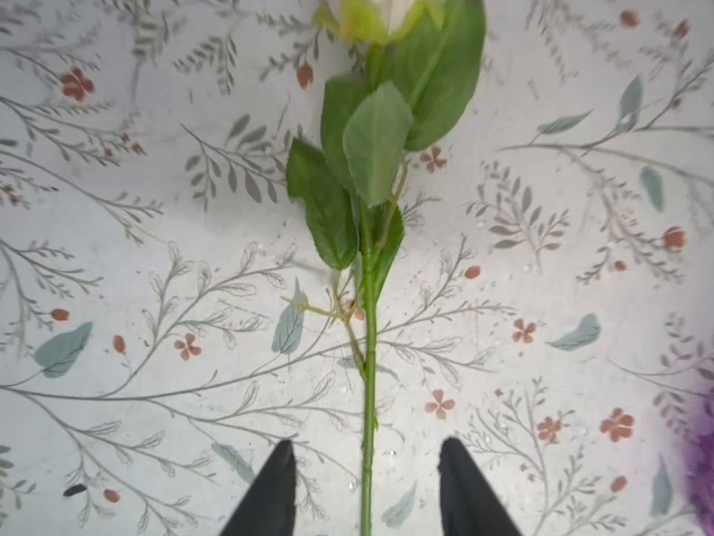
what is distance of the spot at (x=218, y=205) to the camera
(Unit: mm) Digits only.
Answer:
185
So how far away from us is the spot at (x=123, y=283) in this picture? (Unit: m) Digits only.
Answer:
0.188
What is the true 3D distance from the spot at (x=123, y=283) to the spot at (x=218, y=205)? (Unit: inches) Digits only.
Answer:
2.3
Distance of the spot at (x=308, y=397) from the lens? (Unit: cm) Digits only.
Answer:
19.4
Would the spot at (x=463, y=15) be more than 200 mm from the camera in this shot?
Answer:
No
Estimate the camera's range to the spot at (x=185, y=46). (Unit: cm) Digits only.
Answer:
17.7
